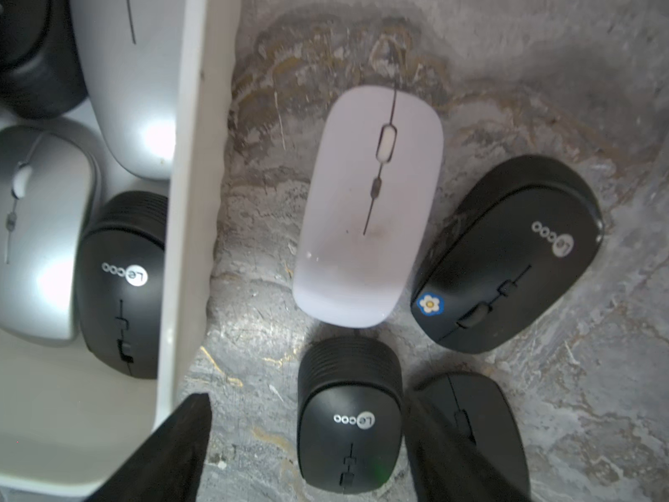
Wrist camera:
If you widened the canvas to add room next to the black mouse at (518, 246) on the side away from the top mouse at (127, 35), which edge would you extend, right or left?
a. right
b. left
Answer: a
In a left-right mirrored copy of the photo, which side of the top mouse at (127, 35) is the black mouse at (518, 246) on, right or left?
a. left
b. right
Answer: a
